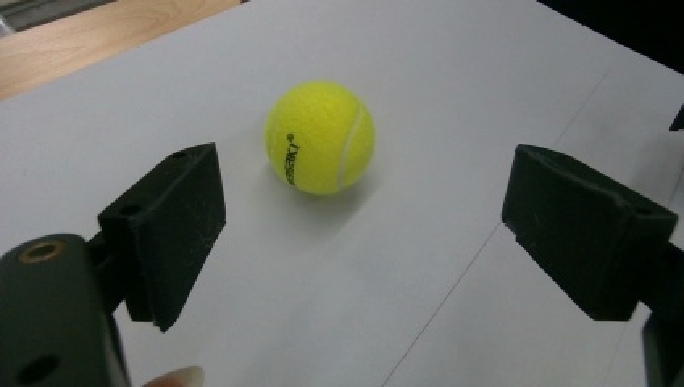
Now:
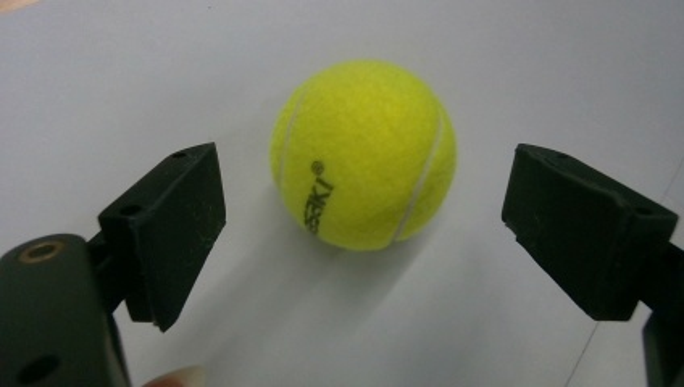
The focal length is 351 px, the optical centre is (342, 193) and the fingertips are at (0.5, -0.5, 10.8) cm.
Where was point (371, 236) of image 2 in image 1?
[324, 178]
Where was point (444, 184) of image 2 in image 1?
[364, 147]
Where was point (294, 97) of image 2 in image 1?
[276, 103]
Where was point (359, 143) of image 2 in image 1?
[311, 122]
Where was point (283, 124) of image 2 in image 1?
[271, 118]
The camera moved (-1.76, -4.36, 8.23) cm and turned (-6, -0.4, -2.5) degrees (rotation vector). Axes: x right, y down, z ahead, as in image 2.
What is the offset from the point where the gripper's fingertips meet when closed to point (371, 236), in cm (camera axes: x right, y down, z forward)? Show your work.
Same point in image 1: (324, 178)
Lens distortion: small
Without the rotation = (324, 178) rotated by (6, 0.4, 2.5) degrees = (328, 140)
Shift in y = 140 − 236 = -96 px
Pixels from centre = 140 − 193 = -53 px
Depth = (focal length × move down − pixels from centre × move ahead) / shift = (351 × (-4.36) − (-53) × 8.23) / (-96) = (-1530.36 − (-436.19)) / (-96) = -1094.17 / (-96) = 11.4 cm
Right of the camera = (x − centre x) × depth / focal length = (371 − 342) × 11.4 / 351 = 0.9 cm
Down from the camera = (y − centre y) × depth / focal length = (236 − 193) × 11.4 / 351 = 1.4 cm
From the fingertips = (right, down, depth) − fingertips = (0.9, 1.4, 11.4) − (0.5, -0.5, 10.8) = (0.4, 1.9, 0.6) cm
Between the fingers? no
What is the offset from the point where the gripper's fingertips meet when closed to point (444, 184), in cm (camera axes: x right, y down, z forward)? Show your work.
Same point in image 1: (364, 147)
Lens distortion: small
Without the rotation = (364, 147) rotated by (6, 0.4, 2.5) degrees = (370, 110)
Shift in x = 370 − 444 = -74 px
Pixels from centre = 370 − 342 = 28 px
Depth = (focal length × move right − pixels from centre × move ahead) / shift = (351 × (-1.76) − 28 × 8.23) / (-74) = (-617.76 − 230.44) / (-74) = -848.2 / (-74) = 11.5 cm
Right of the camera = (x − centre x) × depth / focal length = (444 − 342) × 11.5 / 351 = 3.3 cm
Down from the camera = (y − centre y) × depth / focal length = (184 − 193) × 11.5 / 351 = -0.3 cm
From the fingertips = (right, down, depth) − fingertips = (3.3, -0.3, 11.5) − (0.5, -0.5, 10.8) = (2.8, 0.2, 0.7) cm
Between the fingers? maybe
